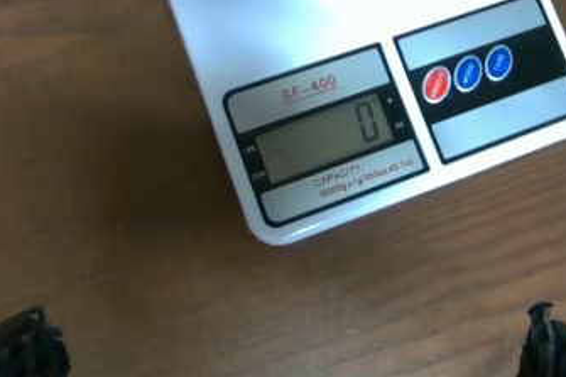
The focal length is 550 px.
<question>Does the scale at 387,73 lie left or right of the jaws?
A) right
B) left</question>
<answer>A</answer>
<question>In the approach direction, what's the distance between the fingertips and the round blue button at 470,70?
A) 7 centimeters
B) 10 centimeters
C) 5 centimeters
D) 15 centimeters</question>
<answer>D</answer>
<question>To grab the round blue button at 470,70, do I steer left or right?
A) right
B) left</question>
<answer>A</answer>
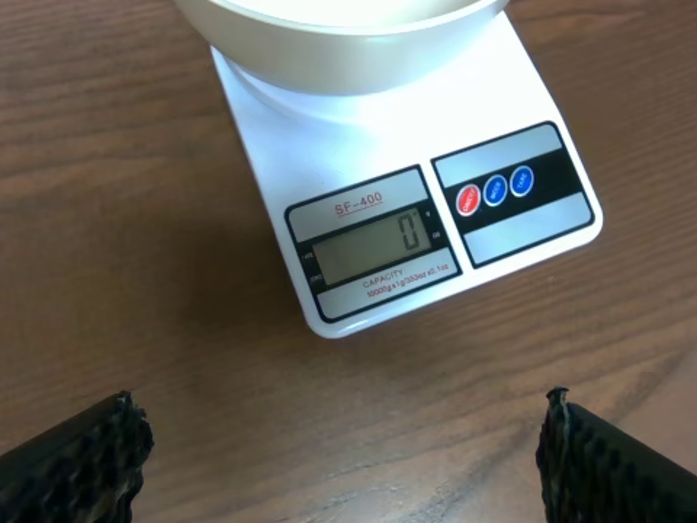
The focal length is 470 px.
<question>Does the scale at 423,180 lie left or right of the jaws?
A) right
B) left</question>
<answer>A</answer>
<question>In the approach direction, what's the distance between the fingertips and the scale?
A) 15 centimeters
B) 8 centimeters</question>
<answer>A</answer>
